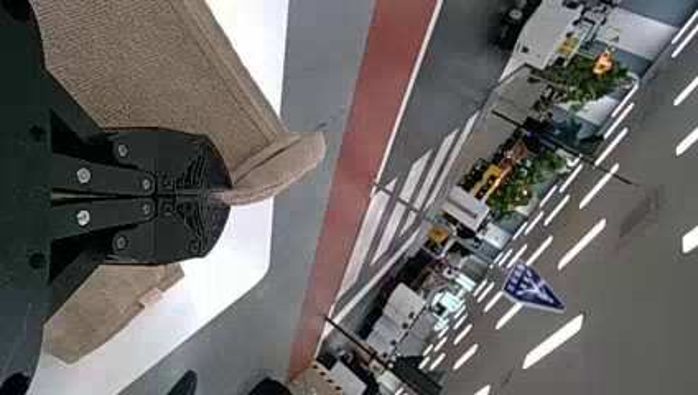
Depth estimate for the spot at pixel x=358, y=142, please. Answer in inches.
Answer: It's 114.9 in away.
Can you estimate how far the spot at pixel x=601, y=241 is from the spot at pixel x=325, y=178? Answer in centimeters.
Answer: I'd say 502.4 cm.
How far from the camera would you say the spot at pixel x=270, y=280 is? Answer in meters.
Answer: Its depth is about 3.033 m.
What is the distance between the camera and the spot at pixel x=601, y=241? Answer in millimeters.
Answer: Close to 5512 mm.
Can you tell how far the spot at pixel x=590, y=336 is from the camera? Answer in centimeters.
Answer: The camera is 399.0 cm from the spot at pixel x=590, y=336.
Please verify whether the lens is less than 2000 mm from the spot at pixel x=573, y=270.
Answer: No.
